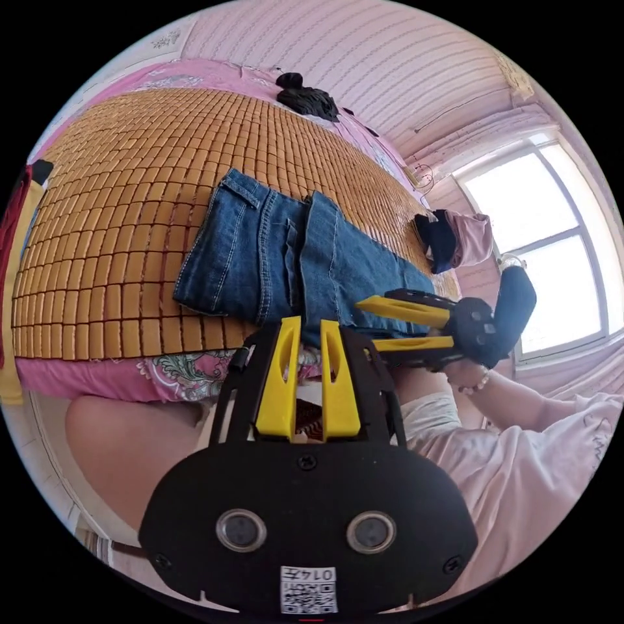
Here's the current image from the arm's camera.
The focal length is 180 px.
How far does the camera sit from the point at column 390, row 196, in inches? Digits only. 30.3
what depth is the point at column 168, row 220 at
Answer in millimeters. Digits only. 202
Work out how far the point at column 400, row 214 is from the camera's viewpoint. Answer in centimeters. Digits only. 77.8
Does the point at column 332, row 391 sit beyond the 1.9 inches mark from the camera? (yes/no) Yes
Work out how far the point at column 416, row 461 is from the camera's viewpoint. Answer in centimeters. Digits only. 4.3
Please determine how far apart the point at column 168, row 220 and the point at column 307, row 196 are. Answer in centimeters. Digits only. 29.1
